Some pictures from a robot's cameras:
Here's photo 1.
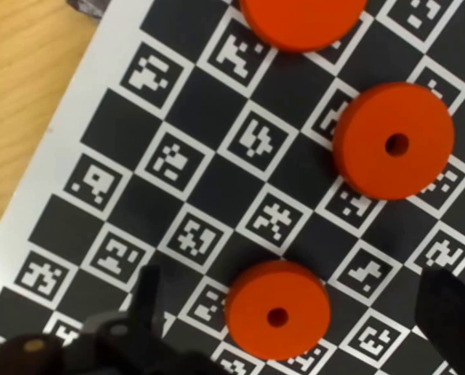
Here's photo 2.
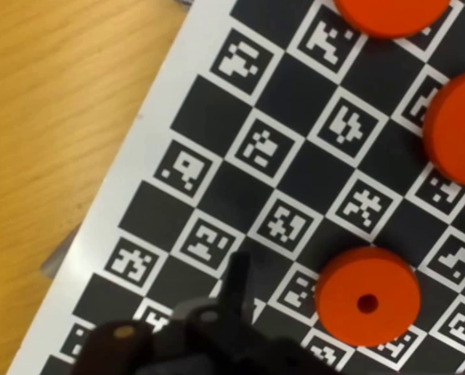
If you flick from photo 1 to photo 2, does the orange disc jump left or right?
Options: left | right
right
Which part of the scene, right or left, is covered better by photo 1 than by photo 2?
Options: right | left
right
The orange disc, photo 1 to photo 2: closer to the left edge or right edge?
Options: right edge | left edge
right edge
